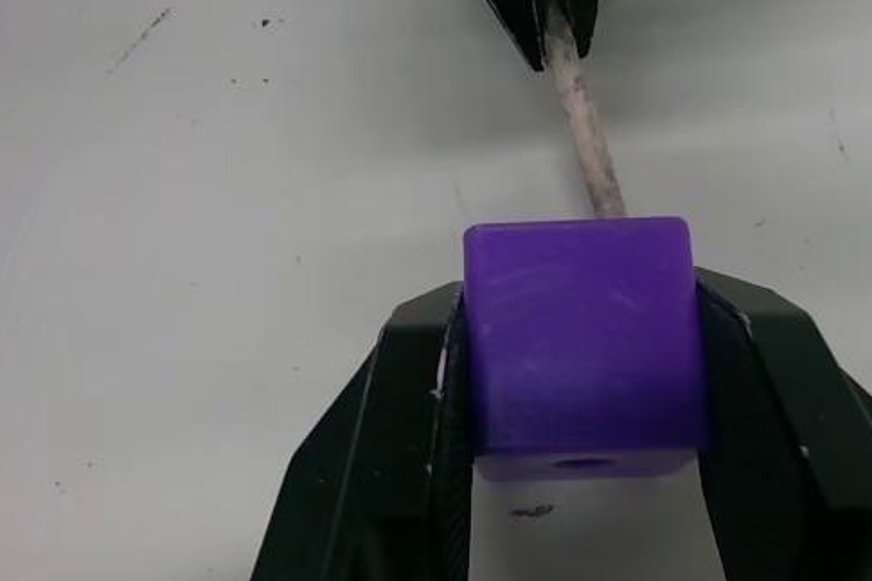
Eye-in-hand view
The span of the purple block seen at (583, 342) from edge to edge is 26 mm.
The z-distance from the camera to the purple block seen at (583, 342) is 80 mm.
